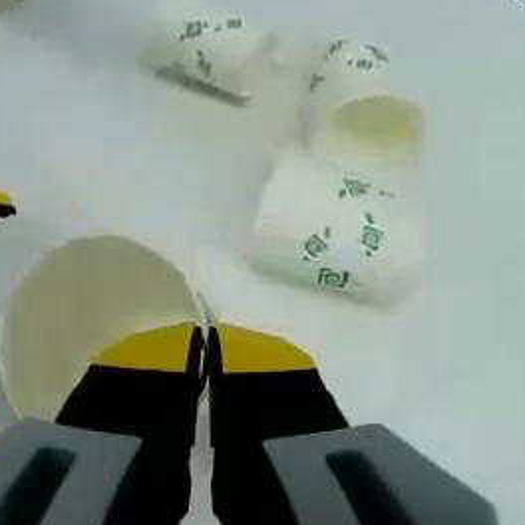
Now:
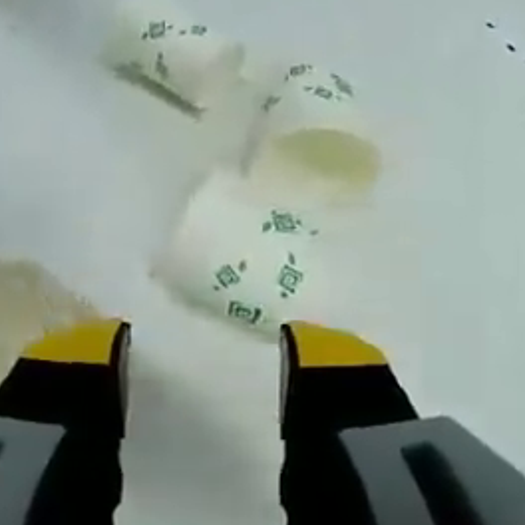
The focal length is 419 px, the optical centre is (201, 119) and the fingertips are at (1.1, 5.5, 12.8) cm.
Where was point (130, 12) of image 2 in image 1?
[162, 17]
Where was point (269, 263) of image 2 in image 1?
[350, 227]
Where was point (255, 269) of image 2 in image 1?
[339, 234]
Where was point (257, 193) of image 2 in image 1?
[324, 165]
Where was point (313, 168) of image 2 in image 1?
[365, 135]
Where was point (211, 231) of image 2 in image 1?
[292, 206]
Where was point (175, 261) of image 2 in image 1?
[264, 241]
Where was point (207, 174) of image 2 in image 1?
[273, 156]
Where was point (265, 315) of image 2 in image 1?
[353, 276]
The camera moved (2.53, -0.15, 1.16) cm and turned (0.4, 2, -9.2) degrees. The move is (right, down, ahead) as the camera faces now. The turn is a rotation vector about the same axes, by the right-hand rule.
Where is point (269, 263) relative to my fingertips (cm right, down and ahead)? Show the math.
Same point in image 1: (350, 227)
Lens distortion: too large to triangulate
Estimated depth ~ 17.4 cm
Right of the camera ~ 3.0 cm
Down from the camera ~ 6.3 cm
From the fingertips = (right, down, depth) - fingertips = (3.0, 6.3, 17.4) - (1.1, 5.5, 12.8) = (1.9, 0.8, 4.6) cm
If I closed now, would that point be between the fingertips? no
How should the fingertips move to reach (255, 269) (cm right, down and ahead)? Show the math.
Same point in image 1: (339, 234)
Lens distortion: too large to triangulate
Estimated depth ~ 17.5 cm
Right of the camera ~ 2.4 cm
Down from the camera ~ 6.6 cm
From the fingertips = (right, down, depth) - fingertips = (2.4, 6.6, 17.5) - (1.1, 5.5, 12.8) = (1.3, 1.1, 4.7) cm
If I closed now, would that point be between the fingertips? no
